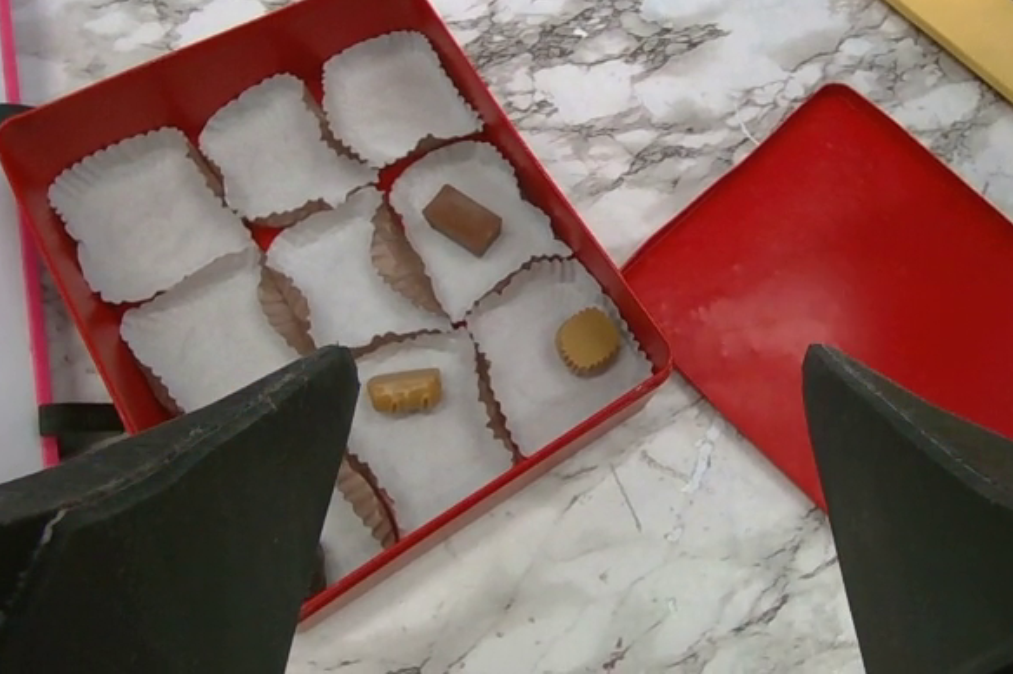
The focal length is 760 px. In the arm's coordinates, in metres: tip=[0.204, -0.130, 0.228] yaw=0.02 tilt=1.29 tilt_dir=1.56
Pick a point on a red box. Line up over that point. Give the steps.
Red box: pixel (174, 91)
Spot straight below the gripper: (543, 499)
Error right in the picture ~ -0.185 m
Error up in the picture ~ 0.184 m
Picture right, in the arm's axes = (cos(yaw), sin(yaw)) = (cos(0.02), sin(0.02)) = (1.000, 0.020)
Picture up, in the arm's axes = (-sin(yaw), cos(yaw)) = (-0.020, 1.000)
Move = error right * picture right + error up * picture up = -0.185 * (1.000, 0.020) + 0.184 * (-0.020, 1.000) = (-0.189, 0.180) m
New position = tip + move = (0.204, -0.130) + (-0.189, 0.180) = (0.015, 0.050) m
Distance to move = sqrt((-0.189)**2 + 0.180**2) = 0.261 m
Lined up before the move (within 0.02 m)? 0.261 >= 0.02, so no
